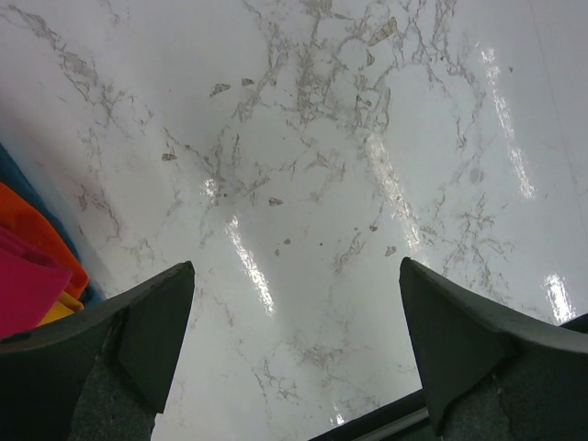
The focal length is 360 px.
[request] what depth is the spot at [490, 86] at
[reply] It's about 27.8 centimeters away.
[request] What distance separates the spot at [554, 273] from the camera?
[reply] Roughly 31.9 centimeters.
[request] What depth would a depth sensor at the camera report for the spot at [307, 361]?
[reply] I'd say 31.3 centimeters.
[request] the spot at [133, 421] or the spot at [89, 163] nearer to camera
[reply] The nearer one is the spot at [133, 421].
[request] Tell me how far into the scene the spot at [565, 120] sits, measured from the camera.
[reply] 29.0 centimeters or so.
